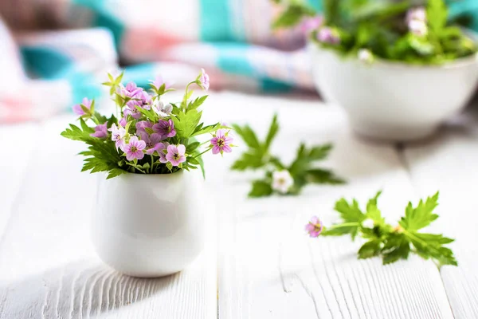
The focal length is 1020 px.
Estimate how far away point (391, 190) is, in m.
0.75
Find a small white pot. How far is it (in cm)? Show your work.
Location: (149, 222)
Edges: (92, 239), (204, 206)
Span in pixels = sqrt((204 - 92)^2 + (239 - 206)^2) = 117 px
Actual span ≈ 6.7 cm
Distance = focal length * actual span / span in pixels = 1020 * 6.7 / 117 = 58.4 cm
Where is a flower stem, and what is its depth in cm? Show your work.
Location: (186, 96)
Edges: (182, 109), (190, 82)
Span in pixels = sqrt((190 - 182)^2 + (109 - 82)^2) = 28 px
Actual span ≈ 1.6 cm
Distance = focal length * actual span / span in pixels = 1020 * 1.6 / 28 = 58.3 cm
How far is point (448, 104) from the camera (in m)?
0.81
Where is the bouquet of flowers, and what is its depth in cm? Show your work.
Location: (147, 130)
Edges: (61, 133), (229, 128)
Span in pixels = sqrt((229 - 61)^2 + (133 - 128)^2) = 168 px
Actual span ≈ 9.6 cm
Distance = focal length * actual span / span in pixels = 1020 * 9.6 / 168 = 58.3 cm
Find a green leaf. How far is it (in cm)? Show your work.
Location: (432, 247)
Edges: (405, 232), (457, 263)
Span in pixels = sqrt((457 - 405)^2 + (263 - 232)^2) = 61 px
Actual span ≈ 3.9 cm
Distance = focal length * actual span / span in pixels = 1020 * 3.9 / 61 = 65.2 cm
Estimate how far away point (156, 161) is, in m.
0.58
